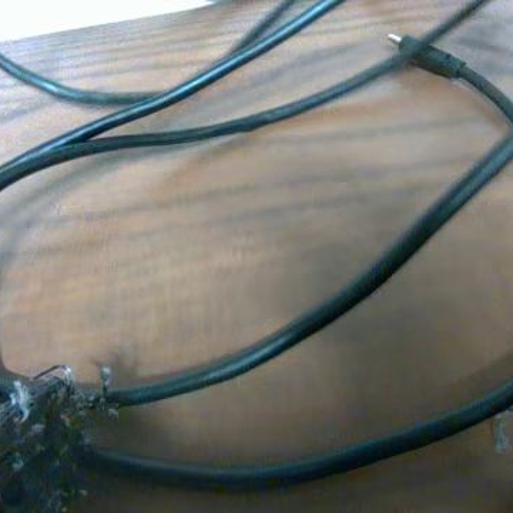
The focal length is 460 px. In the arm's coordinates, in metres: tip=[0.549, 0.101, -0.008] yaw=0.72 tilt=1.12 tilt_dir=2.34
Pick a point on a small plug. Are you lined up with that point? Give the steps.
Small plug: pixel (432, 59)
Going straight down, the gripper lands at: (298, 434)
Gap right in the picture ≈ 0.053 m
Gap up in the picture ≈ 0.141 m
Picture right, in the arm's axes = (cos(yaw), sin(yaw)) = (cos(0.72), sin(0.72)) = (0.752, 0.659)
Picture up, in the arm's axes = (-sin(yaw), cos(yaw)) = (-0.659, 0.752)
Move = gap right · picture right + gap up · picture up = 0.053 · (0.752, 0.659) + 0.141 · (-0.659, 0.752) = (-0.053, 0.141) m
Target = tip + move = (0.549, 0.101) + (-0.053, 0.141) = (0.496, 0.242) m
Distance to move = √((-0.053)² + 0.141²) = 0.151 m
Lined up (within 0.02 m)? 0.151 ≥ 0.02, so no
